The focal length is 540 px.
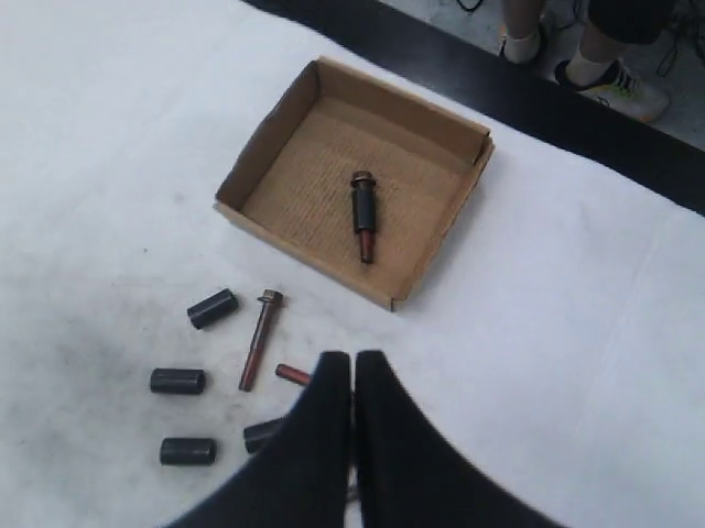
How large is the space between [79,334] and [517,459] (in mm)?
323

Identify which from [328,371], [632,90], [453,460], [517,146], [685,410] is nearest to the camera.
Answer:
[453,460]

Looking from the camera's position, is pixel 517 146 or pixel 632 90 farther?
pixel 632 90

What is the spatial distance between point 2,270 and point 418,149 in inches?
13.25

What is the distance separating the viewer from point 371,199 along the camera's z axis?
0.41m

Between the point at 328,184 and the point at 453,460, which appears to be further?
the point at 328,184

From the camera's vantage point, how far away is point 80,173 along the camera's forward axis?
44.2 centimetres

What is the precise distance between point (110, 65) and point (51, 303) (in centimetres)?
20.9

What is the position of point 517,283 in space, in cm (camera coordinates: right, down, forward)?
(12.0, 3.2, 39.8)

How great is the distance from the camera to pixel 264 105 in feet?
1.49

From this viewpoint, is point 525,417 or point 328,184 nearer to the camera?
point 525,417

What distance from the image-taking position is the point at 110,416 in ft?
1.26

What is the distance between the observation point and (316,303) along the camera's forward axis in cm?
40.0

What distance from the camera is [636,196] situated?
0.41 m

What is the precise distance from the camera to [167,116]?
45.4cm

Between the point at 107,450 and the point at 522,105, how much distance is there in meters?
0.41

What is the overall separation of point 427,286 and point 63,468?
0.28m

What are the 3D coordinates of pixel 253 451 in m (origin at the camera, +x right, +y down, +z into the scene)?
(-0.067, 0.141, 0.360)

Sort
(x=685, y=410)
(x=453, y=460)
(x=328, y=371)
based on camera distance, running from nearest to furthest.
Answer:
(x=453, y=460)
(x=328, y=371)
(x=685, y=410)

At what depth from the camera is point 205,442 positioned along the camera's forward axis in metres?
0.36

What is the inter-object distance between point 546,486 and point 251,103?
0.36 m

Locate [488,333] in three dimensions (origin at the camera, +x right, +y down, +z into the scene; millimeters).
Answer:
(96, 68, 388)

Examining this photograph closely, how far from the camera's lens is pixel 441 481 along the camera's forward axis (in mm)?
70
